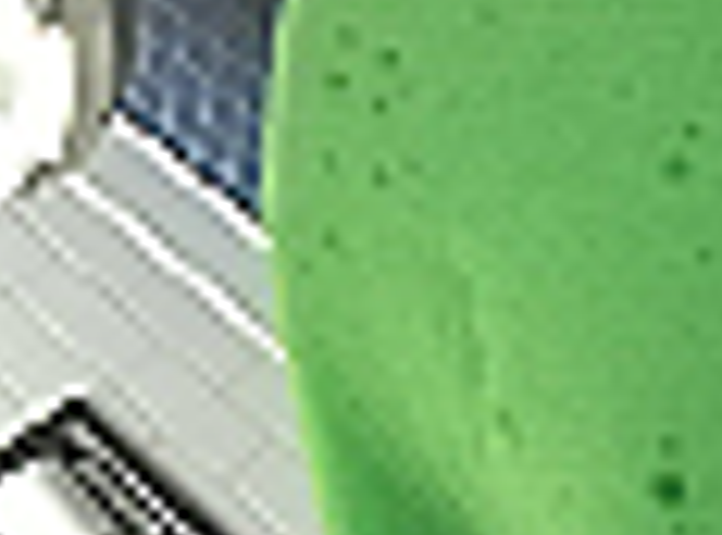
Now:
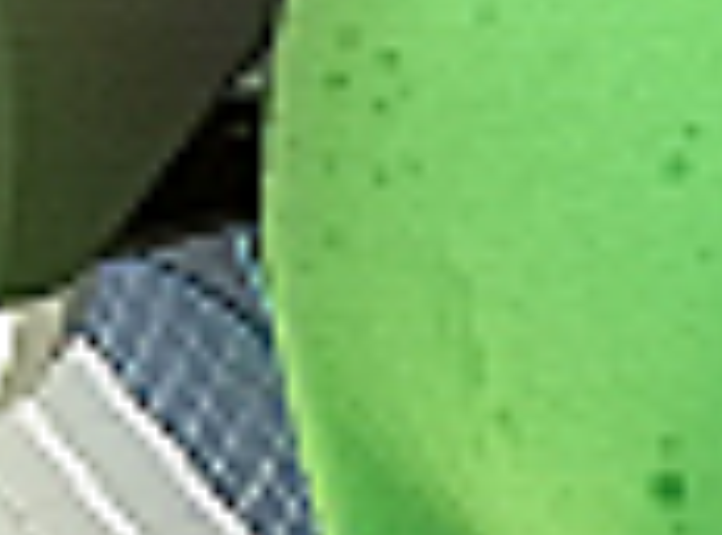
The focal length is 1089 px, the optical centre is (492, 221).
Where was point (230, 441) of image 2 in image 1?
hidden
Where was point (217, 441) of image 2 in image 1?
hidden
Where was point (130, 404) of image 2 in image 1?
[200, 185]
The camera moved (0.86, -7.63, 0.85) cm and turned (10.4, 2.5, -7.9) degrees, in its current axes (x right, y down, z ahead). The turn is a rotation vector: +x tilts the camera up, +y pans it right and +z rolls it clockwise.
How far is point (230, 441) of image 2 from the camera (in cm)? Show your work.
In image 1: hidden, so can't triangulate
Depth by eye: about 118.0 cm
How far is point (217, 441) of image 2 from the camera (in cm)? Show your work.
In image 1: hidden, so can't triangulate
Depth by eye: about 119.1 cm
